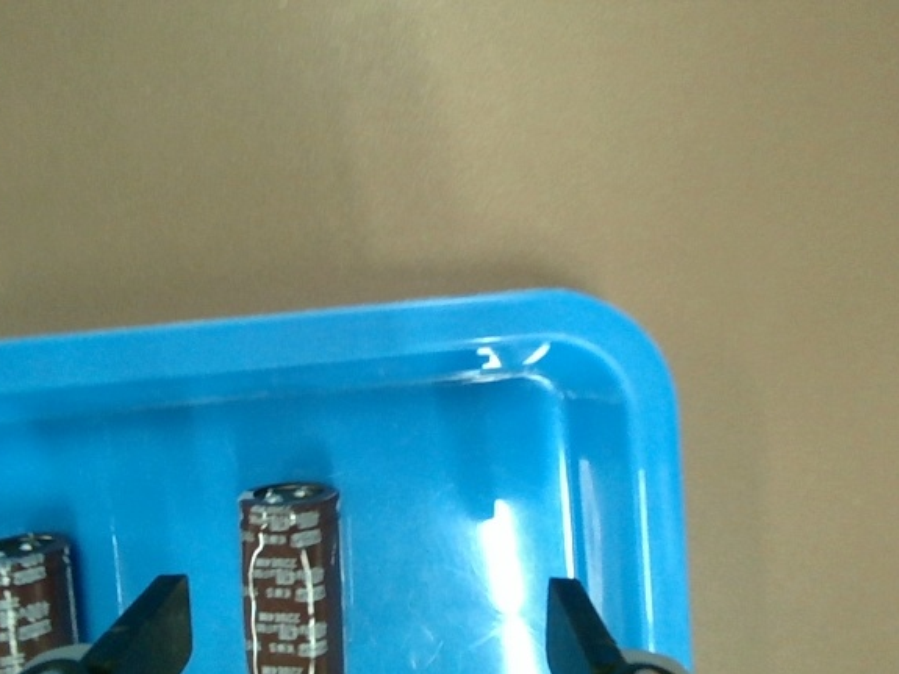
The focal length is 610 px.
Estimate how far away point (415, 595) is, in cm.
19.9
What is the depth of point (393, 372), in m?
0.183
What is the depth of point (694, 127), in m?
0.192
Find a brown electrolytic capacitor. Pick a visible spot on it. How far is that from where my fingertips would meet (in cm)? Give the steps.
Where the fingertips would meet: pixel (368, 611), depth ≈ 16.4 cm
Brown electrolytic capacitor: pixel (293, 593), depth ≈ 16.3 cm
Forward = object depth - fingertip depth = 16.3 - 16.4 = -0.1 cm
Right of the fingertips ≈ -2.0 cm
Down from the fingertips ≈ -0.5 cm
Straight-line distance = √(forward² + right² + down²) = √((-0.1)² + (-2.0)² + (-0.5)²) = 2.1 cm
